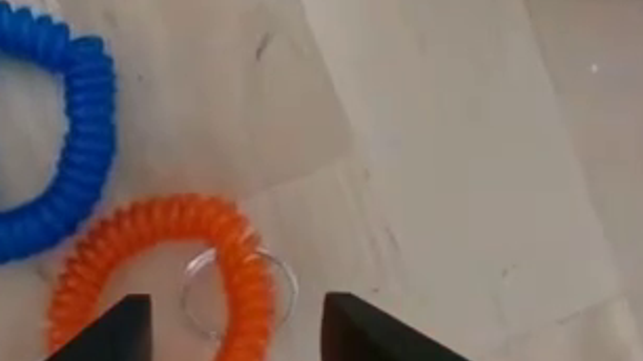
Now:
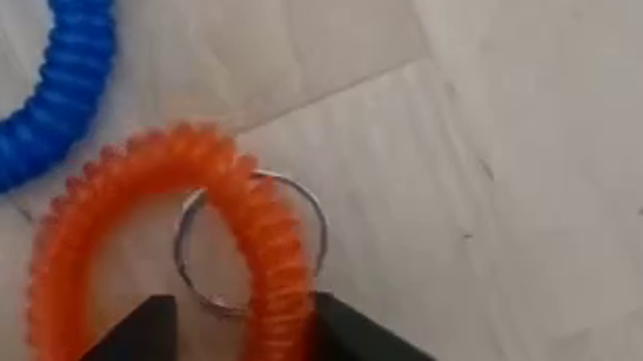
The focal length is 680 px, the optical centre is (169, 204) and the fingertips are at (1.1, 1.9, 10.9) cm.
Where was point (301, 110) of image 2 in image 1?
[256, 194]
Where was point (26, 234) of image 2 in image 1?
[43, 289]
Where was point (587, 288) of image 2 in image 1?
[462, 328]
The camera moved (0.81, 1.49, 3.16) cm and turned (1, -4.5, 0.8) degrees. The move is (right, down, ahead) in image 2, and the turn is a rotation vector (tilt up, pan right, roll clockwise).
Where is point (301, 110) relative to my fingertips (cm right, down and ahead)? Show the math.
In image 1: (256, 194)
Lens distortion: small
With the camera's turn undone = (256, 194) rotated by (-1, 4.5, -0.8) degrees = (311, 204)
Disparity in y = 204 - 110 = 94 px
Pixels from centre = 204 - 204 = 0 px
Depth = (focal length × move down - pixels from centre × move ahead) / disparity = (680 × 1.49 - 0 × 3.16) / 94 = (1013.2 - 0) / 94 = 1013.2 / 94 = 10.8 cm
Right of the camera = (x - centre x) × depth / focal length = (301 - 169) × 10.8 / 680 = 2.1 cm
Down from the camera = (y - centre y) × depth / focal length = (110 - 204) × 10.8 / 680 = -1.5 cm
Offset = (right, down, depth) - fingertips = (2.1, -1.5, 10.8) - (1.1, 1.9, 10.9) = (1.0, -3.4, -0.1) cm
Is that point where the fingertips would close? no
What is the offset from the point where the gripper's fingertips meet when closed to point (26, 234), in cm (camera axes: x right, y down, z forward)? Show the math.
In image 1: (43, 289)
Lens distortion: small
With the camera's turn undone = (43, 289) rotated by (-1, 4.5, -0.8) degrees = (99, 301)
Disparity in x = 99 - 26 = 73 px
Pixels from centre = 99 - 169 = -70 px
Depth = (focal length × move right - pixels from centre × move ahead) / disparity = (680 × 0.81 - (-70) × 3.16) / 73 = (550.8 - (-221.2)) / 73 = 772 / 73 = 10.6 cm
Right of the camera = (x - centre x) × depth / focal length = (26 - 169) × 10.6 / 680 = -2.2 cm
Down from the camera = (y - centre y) × depth / focal length = (234 - 204) × 10.6 / 680 = 0.5 cm
Offset = (right, down, depth) - fingertips = (-2.2, 0.5, 10.6) - (1.1, 1.9, 10.9) = (-3.3, -1.4, -0.3) cm
Is that point where the fingertips would close? maybe
